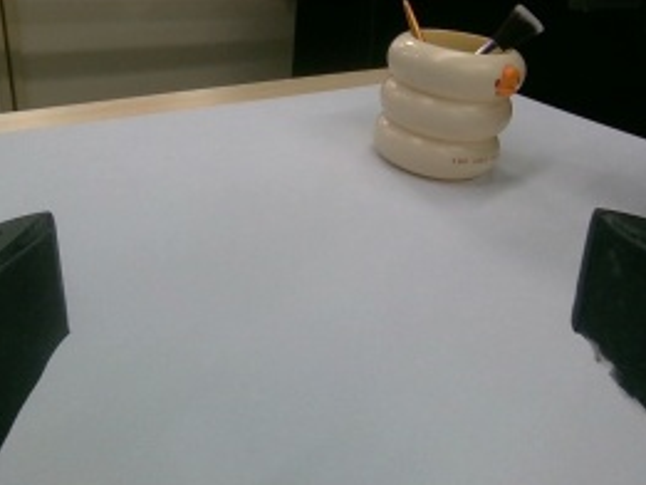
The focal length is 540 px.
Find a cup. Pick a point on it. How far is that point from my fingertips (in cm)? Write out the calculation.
Where the fingertips would meet: at (310, 231), depth ≈ 11.4 cm
Cup: at (449, 87), depth ≈ 37.9 cm
Ahead = object depth − fingertip depth = 37.9 − 11.4 = 26.5 cm
Right of the fingertips ≈ 12.1 cm
Down from the fingertips ≈ -8.4 cm
Distance = √(ahead² + right² + down²) = √(26.5² + 12.1² + (-8.4)²) = 30.3 cm
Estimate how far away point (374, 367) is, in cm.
23.9
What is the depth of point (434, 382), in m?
0.23
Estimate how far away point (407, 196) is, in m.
0.39
